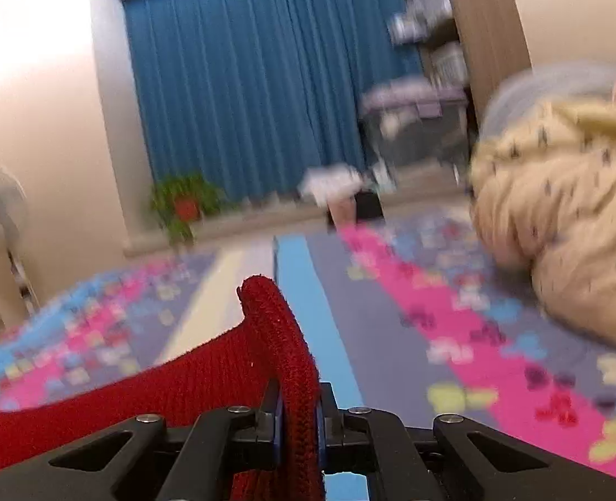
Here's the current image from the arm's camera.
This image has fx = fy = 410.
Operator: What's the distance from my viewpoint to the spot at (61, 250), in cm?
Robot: 192 cm
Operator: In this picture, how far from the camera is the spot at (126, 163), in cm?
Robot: 212 cm
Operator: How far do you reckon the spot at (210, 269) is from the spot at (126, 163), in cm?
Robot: 123 cm
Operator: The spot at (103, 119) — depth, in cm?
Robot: 187 cm
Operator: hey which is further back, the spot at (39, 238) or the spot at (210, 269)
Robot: the spot at (39, 238)
